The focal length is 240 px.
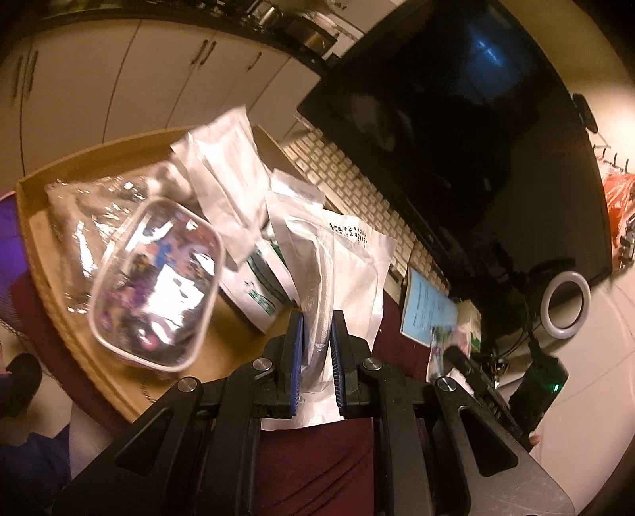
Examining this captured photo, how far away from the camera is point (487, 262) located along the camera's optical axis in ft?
1.37

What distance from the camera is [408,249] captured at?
1.379 feet

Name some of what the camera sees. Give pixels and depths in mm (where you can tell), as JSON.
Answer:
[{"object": "white sealed pouch", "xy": [349, 270], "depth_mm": 132}, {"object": "monitor", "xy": [457, 131], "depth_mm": 303}, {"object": "cardboard tray", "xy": [36, 238]}, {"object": "packets", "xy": [222, 175], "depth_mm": 150}, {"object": "keyboard", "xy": [349, 187], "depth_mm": 380}]

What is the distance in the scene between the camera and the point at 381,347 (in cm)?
29.1

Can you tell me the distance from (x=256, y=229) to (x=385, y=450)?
17.0 centimetres

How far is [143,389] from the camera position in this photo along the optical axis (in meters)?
0.11

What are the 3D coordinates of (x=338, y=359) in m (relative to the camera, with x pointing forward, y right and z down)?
(0.082, 0.008, 0.035)

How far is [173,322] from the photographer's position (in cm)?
11.3

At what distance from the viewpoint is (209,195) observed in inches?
5.53

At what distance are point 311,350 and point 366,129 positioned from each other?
1.244 feet

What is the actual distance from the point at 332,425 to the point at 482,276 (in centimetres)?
44.5

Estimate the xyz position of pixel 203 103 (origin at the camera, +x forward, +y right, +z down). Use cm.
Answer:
(98.4, -58.1, -82.2)

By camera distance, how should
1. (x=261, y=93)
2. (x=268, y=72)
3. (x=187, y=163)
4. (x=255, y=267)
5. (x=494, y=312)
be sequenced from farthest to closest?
(x=261, y=93) > (x=268, y=72) > (x=494, y=312) > (x=255, y=267) > (x=187, y=163)

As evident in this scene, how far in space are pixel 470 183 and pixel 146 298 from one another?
45.8 centimetres

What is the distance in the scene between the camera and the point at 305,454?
0.15 m

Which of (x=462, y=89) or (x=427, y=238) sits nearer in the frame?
(x=462, y=89)

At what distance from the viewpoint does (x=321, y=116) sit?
375mm

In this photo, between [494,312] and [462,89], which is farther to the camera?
[494,312]
